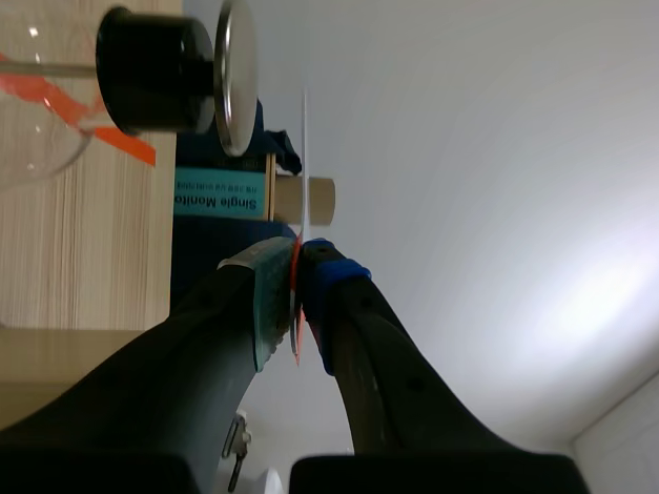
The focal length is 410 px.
Question: Judging by depth only, is pixel (x=7, y=194) nearer to the viewer than pixel (x=630, y=435)? Answer yes or no.
Answer: Yes.

Question: What distance is pixel (x=264, y=428) from the camera at? A rough figure will do.
Answer: 7 feet.

Question: What distance is there between pixel (x=322, y=182) and pixel (x=264, y=428)? A rough figure will do.
Answer: 6 feet.

Question: Report the depth value at pixel (x=322, y=182). A rough figure will do.
Answer: 2 feet.

Question: Is it the case that pixel (x=597, y=465) lies farther from the camera than pixel (x=47, y=31)? Answer yes or no.
Answer: Yes.

Question: What's the range from the camera to pixel (x=526, y=234)? A rough figure will do.
Answer: 4 feet.

Question: Roughly how far is pixel (x=7, y=194) from pixel (x=630, y=435) in the actual scene? A rough figure will do.
Answer: 8 feet.

Question: What distance is there between pixel (x=597, y=465) and pixel (x=526, y=234)? A rough figure will do.
Answer: 5 feet.

